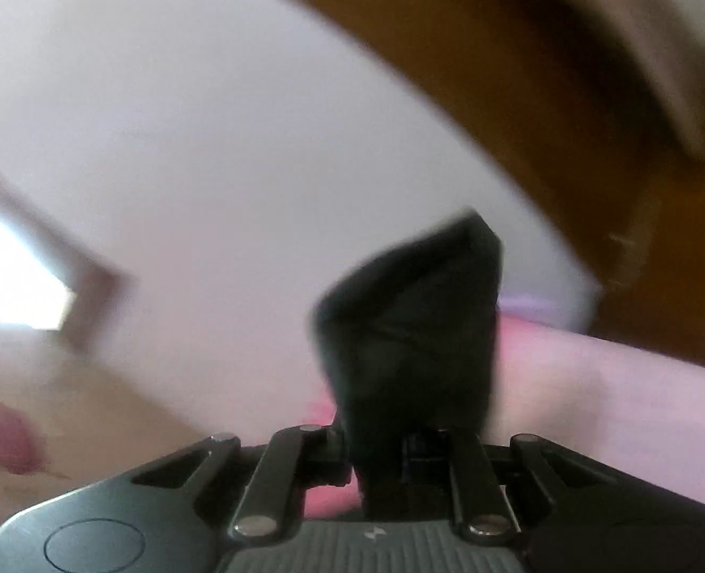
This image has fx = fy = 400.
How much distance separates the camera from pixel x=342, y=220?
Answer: Estimated at 56.6 cm.
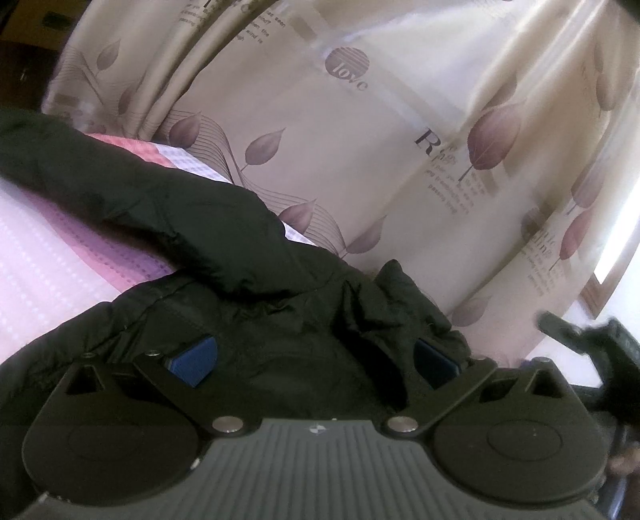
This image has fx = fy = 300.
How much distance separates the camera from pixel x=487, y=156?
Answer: Estimated at 40.9 cm.
